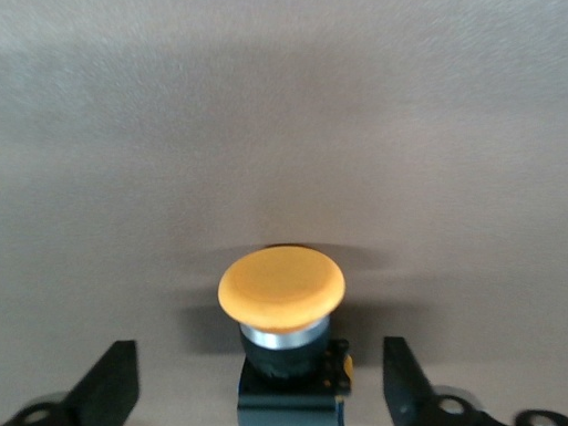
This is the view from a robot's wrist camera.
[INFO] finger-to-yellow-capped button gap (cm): 4.9
